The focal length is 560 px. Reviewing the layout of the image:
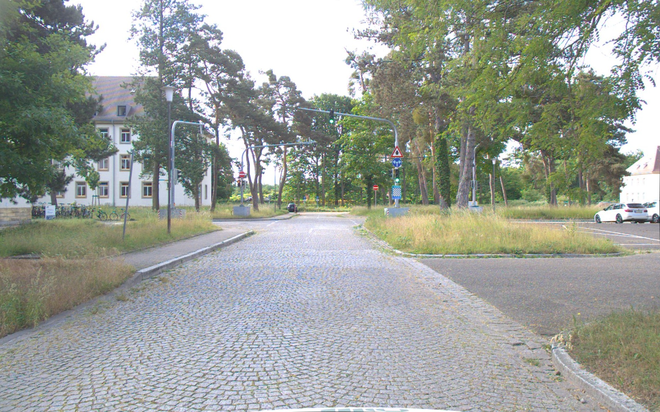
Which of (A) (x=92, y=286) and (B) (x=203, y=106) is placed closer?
(A) (x=92, y=286)

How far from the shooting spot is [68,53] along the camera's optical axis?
29.6 ft

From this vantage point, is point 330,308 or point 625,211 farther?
point 625,211

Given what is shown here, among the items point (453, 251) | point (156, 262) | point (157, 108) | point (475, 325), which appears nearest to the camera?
point (475, 325)

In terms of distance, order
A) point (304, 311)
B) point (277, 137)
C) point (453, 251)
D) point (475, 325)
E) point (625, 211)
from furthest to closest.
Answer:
point (277, 137), point (625, 211), point (453, 251), point (304, 311), point (475, 325)

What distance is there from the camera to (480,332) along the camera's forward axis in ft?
22.7

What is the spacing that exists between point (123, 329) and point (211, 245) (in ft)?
41.1

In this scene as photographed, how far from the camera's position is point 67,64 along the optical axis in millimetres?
9026

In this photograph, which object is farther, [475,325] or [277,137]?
[277,137]

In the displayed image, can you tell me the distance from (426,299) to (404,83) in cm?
2620

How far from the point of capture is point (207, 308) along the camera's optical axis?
7.99 metres

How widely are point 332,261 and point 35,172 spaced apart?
727cm

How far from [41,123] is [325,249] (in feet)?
33.2

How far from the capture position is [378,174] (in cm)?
6619

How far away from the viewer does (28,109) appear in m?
9.30

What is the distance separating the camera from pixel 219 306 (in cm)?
808

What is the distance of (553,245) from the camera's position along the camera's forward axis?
654 inches

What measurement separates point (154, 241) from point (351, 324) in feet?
42.1

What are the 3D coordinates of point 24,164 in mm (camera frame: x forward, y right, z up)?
(10039, -5619, 656)

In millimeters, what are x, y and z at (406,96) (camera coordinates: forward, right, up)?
(34420, 4386, 6244)

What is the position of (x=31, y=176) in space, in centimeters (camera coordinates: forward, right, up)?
(935, -512, 41)

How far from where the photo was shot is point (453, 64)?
26.8 feet

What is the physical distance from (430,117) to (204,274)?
1170 inches
